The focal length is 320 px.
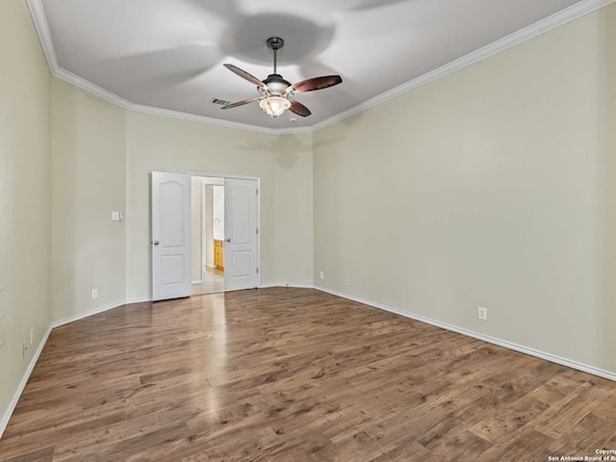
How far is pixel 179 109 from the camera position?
17.4 ft

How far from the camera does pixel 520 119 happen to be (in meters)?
3.32

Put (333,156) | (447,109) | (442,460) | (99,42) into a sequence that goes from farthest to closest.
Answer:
(333,156) > (447,109) > (99,42) > (442,460)

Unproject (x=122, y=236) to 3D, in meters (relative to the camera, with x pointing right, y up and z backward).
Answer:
(-2.90, -0.08, -4.90)

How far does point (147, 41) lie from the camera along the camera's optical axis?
3266 millimetres

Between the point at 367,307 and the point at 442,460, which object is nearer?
the point at 442,460

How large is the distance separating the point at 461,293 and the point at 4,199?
14.2 feet

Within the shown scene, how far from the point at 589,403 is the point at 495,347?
1.04 m

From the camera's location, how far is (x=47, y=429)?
1955mm

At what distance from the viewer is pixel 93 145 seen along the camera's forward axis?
4410mm

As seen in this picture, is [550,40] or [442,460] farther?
[550,40]

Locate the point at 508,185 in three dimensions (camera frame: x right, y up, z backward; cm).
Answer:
(207, 47, -342)

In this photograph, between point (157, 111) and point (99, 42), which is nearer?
point (99, 42)

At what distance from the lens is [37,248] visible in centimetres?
297

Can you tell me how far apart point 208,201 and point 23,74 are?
6336mm

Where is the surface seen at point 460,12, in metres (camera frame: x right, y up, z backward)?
(1.37, 1.97, -2.96)

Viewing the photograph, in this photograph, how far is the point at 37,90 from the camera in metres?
3.01

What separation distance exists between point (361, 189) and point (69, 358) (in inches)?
171

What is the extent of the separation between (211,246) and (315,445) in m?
7.98

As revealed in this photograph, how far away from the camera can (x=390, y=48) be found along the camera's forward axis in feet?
11.5

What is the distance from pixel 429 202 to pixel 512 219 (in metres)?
1.02

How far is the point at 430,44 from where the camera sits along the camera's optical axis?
11.4 ft

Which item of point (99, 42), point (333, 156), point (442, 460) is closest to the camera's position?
point (442, 460)
